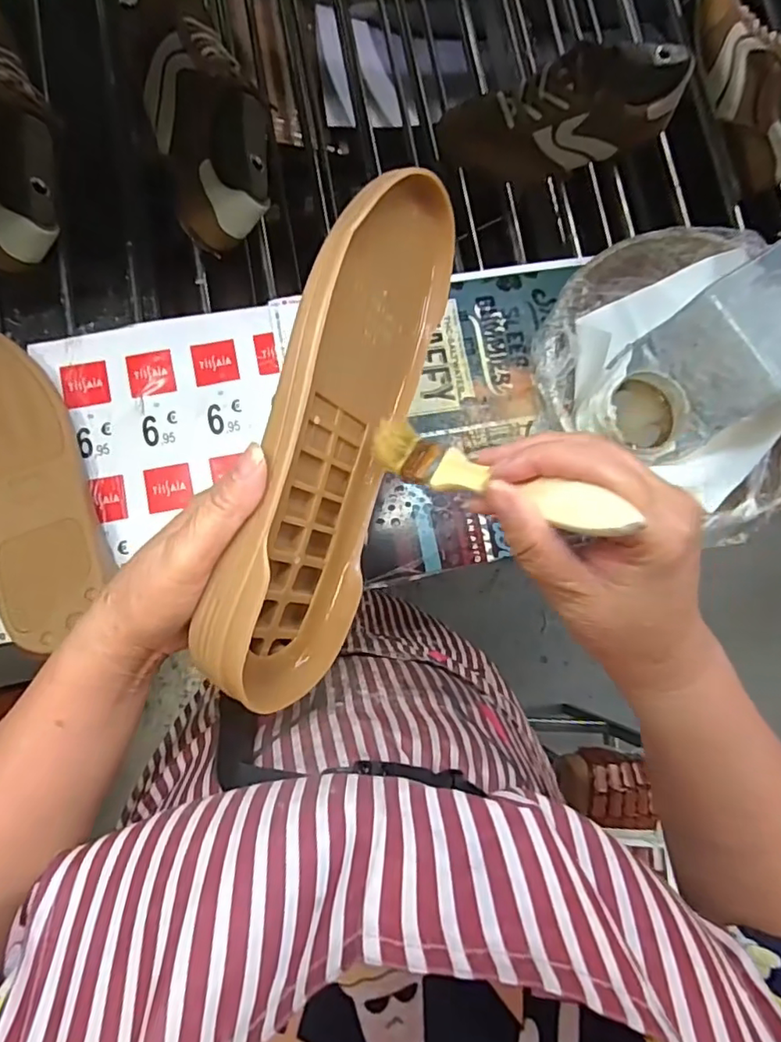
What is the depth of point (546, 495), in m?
0.249
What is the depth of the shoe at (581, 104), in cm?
56.8
